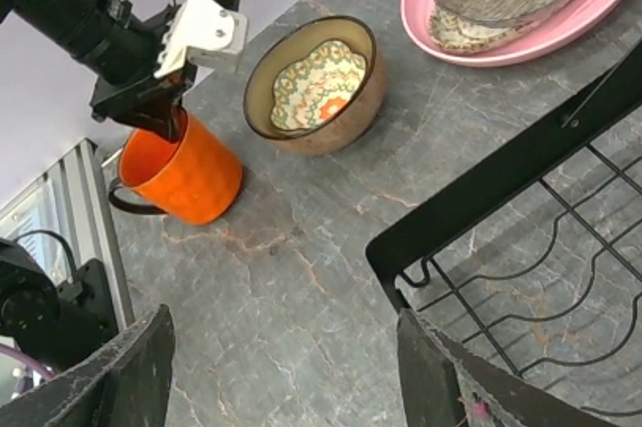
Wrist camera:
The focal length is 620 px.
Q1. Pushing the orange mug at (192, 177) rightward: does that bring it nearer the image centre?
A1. yes

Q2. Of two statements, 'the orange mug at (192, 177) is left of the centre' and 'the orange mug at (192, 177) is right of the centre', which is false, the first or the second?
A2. the second

